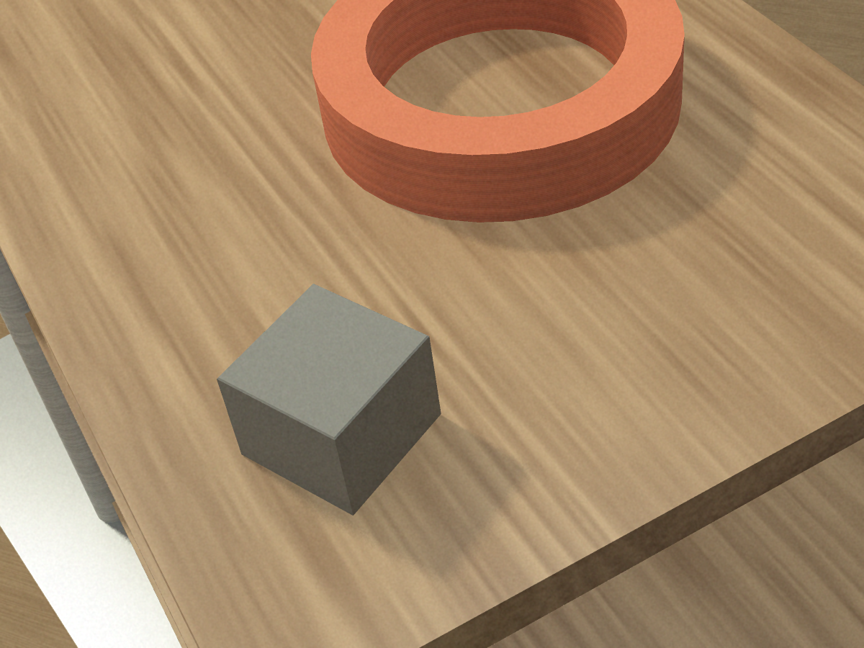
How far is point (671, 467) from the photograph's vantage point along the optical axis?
0.31m

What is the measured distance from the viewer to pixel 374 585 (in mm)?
295

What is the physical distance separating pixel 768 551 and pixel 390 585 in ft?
0.63

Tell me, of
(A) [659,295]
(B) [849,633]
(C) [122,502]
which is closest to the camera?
(A) [659,295]

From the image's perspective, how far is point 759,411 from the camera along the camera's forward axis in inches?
12.49

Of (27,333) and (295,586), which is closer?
(295,586)

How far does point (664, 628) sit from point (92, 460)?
0.31 meters

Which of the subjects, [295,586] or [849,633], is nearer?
[295,586]

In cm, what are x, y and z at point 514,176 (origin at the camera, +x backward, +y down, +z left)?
(-36.0, -3.9, -2.2)

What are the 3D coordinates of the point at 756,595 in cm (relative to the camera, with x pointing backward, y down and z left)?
(-43.4, 8.7, -10.4)

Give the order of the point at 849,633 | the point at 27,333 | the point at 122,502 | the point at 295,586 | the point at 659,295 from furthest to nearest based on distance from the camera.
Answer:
the point at 27,333
the point at 122,502
the point at 849,633
the point at 659,295
the point at 295,586

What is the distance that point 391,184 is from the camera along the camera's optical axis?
0.38 meters

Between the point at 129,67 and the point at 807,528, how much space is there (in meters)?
0.27

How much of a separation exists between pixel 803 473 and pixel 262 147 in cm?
21.6

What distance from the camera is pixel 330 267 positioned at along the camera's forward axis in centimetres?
36.6

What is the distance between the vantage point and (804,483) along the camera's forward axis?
46.2cm

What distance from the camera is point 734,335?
0.33 metres

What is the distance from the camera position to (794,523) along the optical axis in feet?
1.48

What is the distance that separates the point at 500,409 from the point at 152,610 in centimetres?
35.4

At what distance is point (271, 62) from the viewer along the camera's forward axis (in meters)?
0.43

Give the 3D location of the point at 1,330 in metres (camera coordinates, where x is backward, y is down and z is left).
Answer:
(-2.091, 0.009, 0.668)
